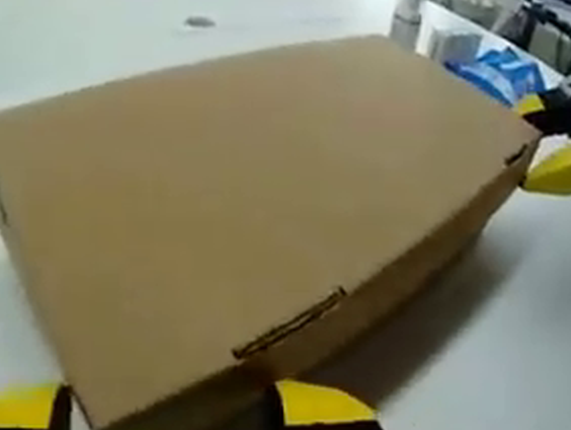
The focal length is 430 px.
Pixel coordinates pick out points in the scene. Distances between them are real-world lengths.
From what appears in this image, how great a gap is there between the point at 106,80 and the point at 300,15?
0.367 meters

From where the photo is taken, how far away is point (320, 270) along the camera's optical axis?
0.128 m

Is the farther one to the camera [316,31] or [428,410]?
[316,31]

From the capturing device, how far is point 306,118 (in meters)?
0.187

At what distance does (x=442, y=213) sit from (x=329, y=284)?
0.065 metres

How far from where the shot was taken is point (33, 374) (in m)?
0.167

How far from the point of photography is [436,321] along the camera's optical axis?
243 mm

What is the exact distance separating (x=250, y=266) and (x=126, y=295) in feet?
0.118

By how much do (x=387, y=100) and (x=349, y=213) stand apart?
9.8cm

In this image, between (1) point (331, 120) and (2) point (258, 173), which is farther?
(1) point (331, 120)

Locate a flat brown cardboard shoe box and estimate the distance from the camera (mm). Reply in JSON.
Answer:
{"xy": [235, 222], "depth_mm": 133}

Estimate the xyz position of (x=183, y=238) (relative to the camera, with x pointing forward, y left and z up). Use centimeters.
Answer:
(12.4, 3.0, -0.7)

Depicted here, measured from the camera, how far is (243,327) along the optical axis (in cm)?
10.8

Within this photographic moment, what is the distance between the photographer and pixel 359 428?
8.7 centimetres

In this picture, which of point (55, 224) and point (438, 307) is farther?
point (438, 307)

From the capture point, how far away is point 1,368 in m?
0.163

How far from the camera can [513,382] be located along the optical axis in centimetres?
21.9

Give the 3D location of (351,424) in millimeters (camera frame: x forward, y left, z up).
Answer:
(88, -17, -47)
